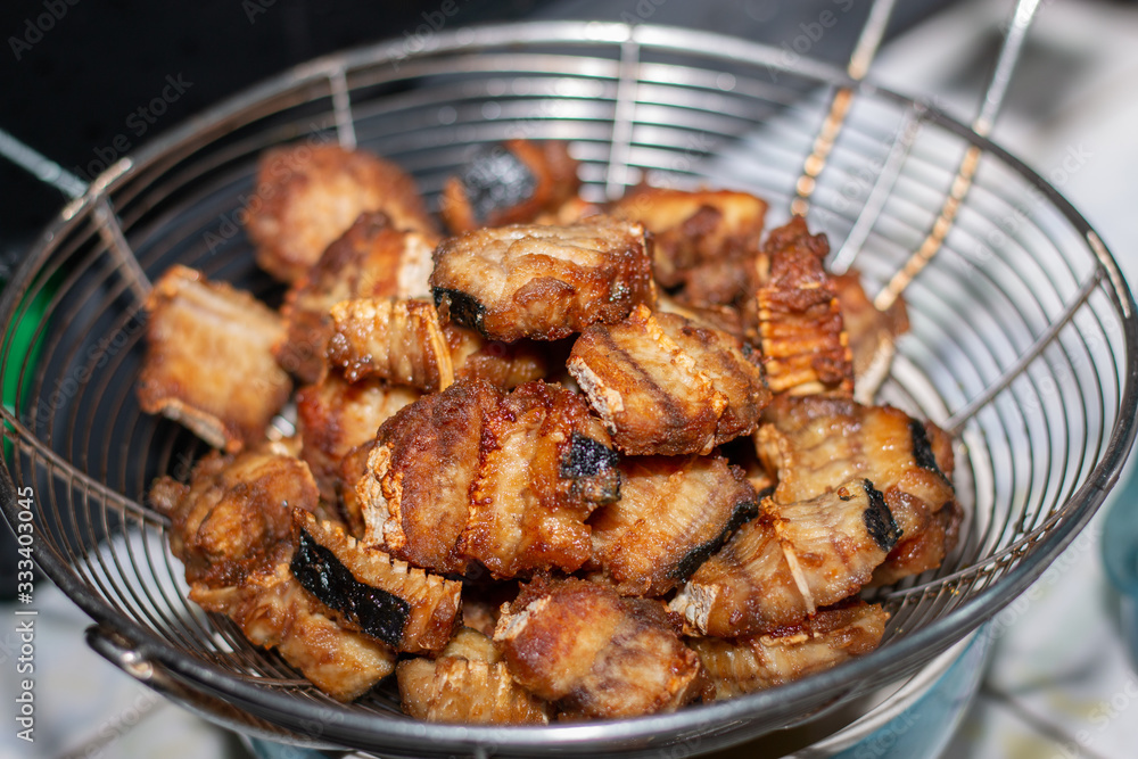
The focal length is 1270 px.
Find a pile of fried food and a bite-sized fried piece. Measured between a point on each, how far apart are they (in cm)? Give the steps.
Pile of fried food: at (537, 442), depth ≈ 26.1 cm
Bite-sized fried piece: at (542, 278), depth ≈ 26.5 cm
Difference across the image ≈ 3.4 cm
Depth difference = 26.5 - 26.1 = 0.4 cm
Straight-line distance = √(difference across the image² + depth difference²) = √(3.4² + 0.4²) = 3.4 cm
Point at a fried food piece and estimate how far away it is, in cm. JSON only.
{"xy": [790, 563], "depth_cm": 25.4}
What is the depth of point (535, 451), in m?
0.261
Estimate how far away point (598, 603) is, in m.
0.253
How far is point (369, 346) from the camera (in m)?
0.279
